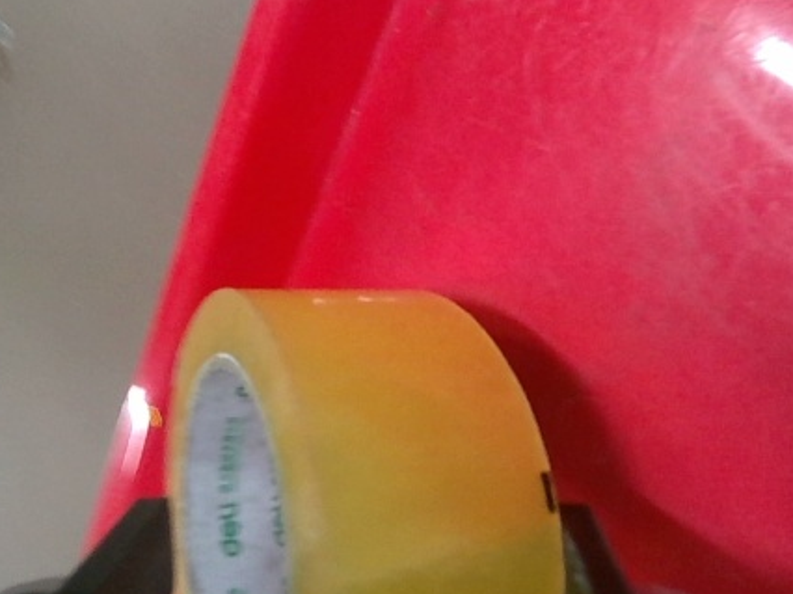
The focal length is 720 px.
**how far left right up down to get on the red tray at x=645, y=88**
right: 6.2 cm; up: 9.9 cm

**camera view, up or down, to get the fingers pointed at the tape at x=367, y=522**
up

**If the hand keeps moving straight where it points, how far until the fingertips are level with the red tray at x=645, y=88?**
approx. 0.9 cm

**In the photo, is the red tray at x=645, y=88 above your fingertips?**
yes

